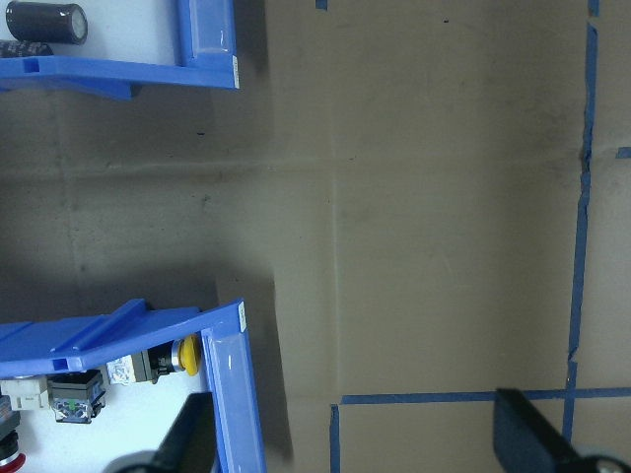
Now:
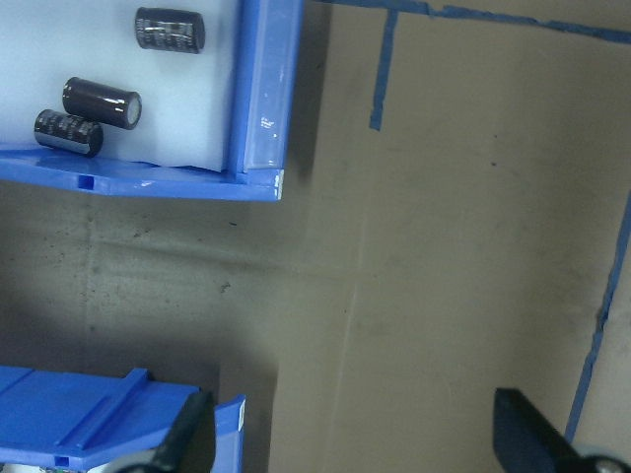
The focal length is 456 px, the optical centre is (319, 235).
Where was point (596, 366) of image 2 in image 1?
[591, 209]
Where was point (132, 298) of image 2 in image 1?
[116, 229]
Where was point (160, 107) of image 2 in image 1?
[105, 22]
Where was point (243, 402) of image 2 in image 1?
[241, 304]
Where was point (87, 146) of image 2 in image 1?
hidden
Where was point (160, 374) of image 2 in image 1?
[158, 303]
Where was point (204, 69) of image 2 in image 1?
out of view
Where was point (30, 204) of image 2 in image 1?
out of view
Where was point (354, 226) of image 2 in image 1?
[320, 111]
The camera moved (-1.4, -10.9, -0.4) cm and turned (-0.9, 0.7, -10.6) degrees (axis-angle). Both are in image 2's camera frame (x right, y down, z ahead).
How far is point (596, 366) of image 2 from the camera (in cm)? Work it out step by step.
Match in image 1: (591, 209)
Lens distortion: small
Corrected for the turn = (591, 209) rotated by (0.9, -0.7, 10.6) degrees = (584, 252)
Shift in y = 252 - 366 = -114 px
Pixels from centre = 252 - 235 = 17 px
Depth = (focal length * move down - pixels from centre * move ahead) / shift = (456 * (-10.9) - 17 * (-0.4)) / (-114) = (-4970.4 - (-6.8)) / (-114) = -4963.6 / (-114) = 43.5 cm
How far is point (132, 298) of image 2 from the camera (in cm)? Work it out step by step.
Match in image 1: (116, 229)
Lens distortion: small
Corrected for the turn = (116, 229) rotated by (0.9, -0.7, 10.6) degrees = (114, 184)
Shift in y = 184 - 298 = -114 px
Pixels from centre = 184 - 235 = -51 px
Depth = (focal length * move down - pixels from centre * move ahead) / shift = (456 * (-10.9) - (-51) * (-0.4)) / (-114) = (-4970.4 - 20.4) / (-114) = -4990.8 / (-114) = 43.8 cm
